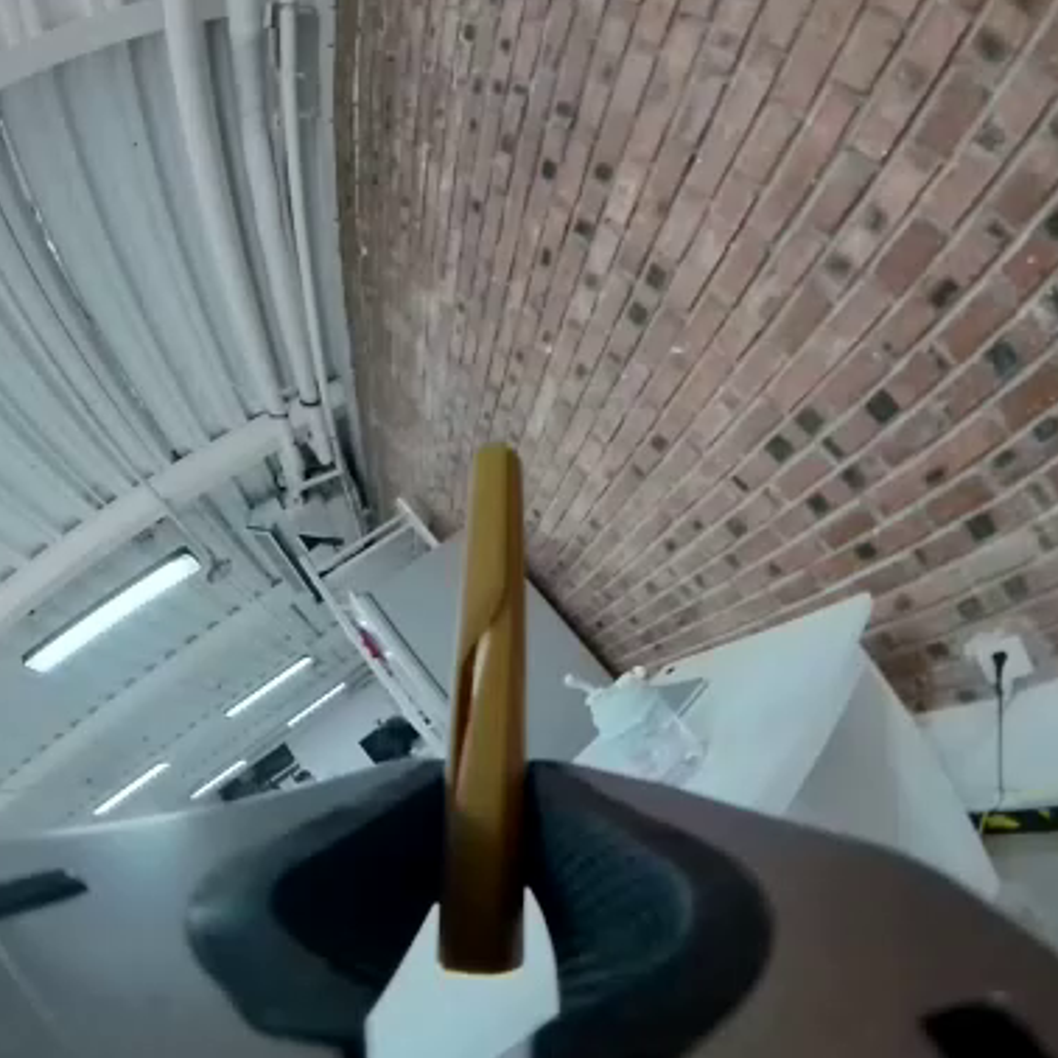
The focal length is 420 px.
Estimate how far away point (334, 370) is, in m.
2.202
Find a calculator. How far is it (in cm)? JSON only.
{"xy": [485, 664], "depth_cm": 10.9}
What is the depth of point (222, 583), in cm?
308.7
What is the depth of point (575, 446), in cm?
108.2
